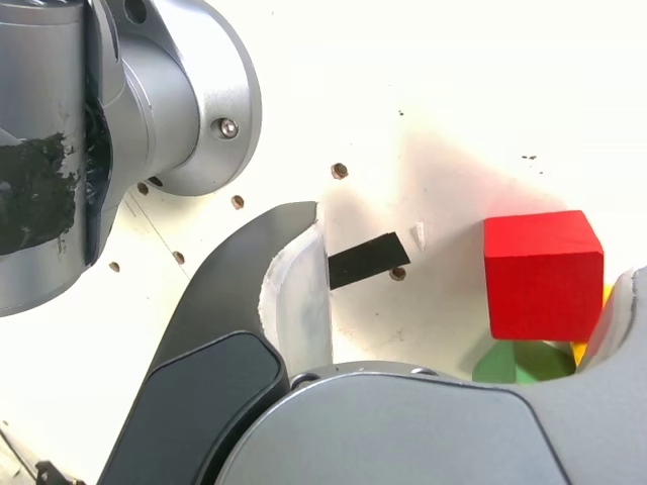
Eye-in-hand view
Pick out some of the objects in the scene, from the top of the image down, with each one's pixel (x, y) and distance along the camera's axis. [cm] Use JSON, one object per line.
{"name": "red cube", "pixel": [544, 272], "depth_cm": 14.7}
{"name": "green block", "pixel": [507, 362], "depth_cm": 19.3}

